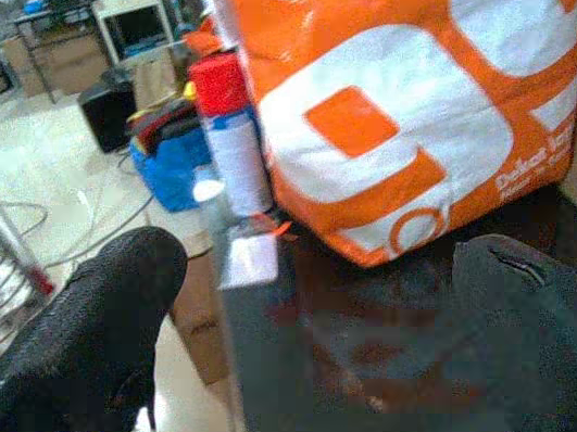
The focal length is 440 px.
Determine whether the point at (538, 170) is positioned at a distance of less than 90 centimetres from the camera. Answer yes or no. yes
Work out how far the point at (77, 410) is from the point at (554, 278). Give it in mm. 78 millimetres
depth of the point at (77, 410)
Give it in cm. 6.3 centimetres
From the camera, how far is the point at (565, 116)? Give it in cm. 41.1 centimetres
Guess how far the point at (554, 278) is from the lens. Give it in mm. 75 millimetres
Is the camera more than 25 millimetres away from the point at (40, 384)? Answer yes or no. yes
